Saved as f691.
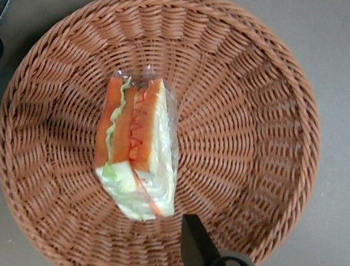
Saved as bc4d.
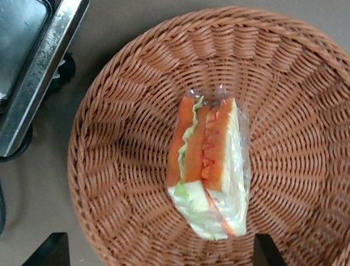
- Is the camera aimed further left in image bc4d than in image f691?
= yes
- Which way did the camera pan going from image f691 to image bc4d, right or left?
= left
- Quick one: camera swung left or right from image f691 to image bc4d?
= left
